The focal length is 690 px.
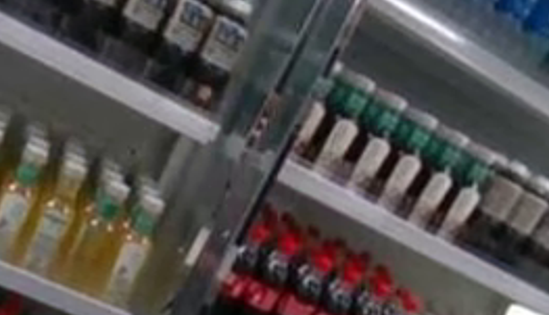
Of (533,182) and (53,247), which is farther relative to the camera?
(533,182)

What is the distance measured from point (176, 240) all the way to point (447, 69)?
0.693 m

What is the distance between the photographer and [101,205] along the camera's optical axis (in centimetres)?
114.0

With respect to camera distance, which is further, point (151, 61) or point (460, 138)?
point (460, 138)

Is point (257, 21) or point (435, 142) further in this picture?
point (435, 142)

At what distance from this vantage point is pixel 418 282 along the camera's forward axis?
5.716 ft

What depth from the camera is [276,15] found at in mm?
1167

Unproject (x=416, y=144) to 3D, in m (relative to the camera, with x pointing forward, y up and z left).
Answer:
(1.355, 0.019, -0.260)

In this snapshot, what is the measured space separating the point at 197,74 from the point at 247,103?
0.420ft

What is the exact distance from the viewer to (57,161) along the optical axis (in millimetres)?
1151

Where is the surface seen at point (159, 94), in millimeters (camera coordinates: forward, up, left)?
(1137, 101, 190)

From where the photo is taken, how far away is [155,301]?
111.1 cm

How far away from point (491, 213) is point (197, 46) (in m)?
0.672

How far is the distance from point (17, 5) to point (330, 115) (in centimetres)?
56.9

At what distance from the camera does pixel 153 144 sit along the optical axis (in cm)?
147.2

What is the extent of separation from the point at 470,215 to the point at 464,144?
5.79 inches

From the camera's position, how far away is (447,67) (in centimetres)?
147.1

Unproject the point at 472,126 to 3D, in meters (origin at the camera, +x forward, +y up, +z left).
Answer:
(1.676, 0.065, -0.446)

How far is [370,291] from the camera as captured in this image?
134.9 centimetres

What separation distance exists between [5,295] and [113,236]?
0.876 feet

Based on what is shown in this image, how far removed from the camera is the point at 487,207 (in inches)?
55.88
